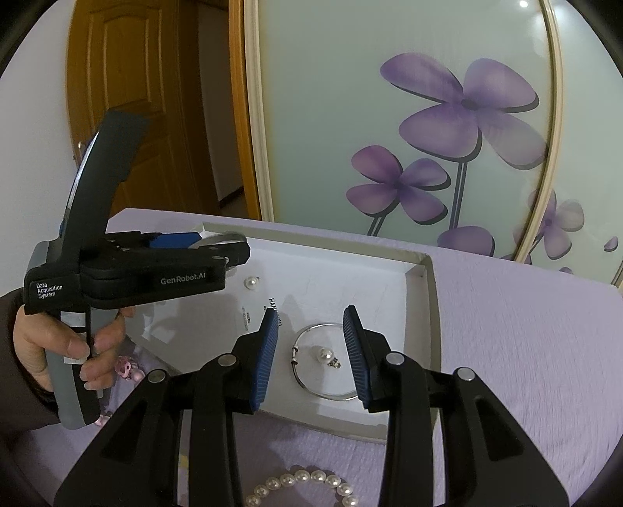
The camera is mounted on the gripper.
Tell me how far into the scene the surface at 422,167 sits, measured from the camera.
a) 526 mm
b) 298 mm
a
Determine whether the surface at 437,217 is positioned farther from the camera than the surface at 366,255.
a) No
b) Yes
b
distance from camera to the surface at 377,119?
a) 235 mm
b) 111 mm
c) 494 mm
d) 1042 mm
c
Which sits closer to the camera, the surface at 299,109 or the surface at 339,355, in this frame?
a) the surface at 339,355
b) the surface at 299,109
a
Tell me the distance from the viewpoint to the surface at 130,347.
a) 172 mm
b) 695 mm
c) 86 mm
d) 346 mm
a
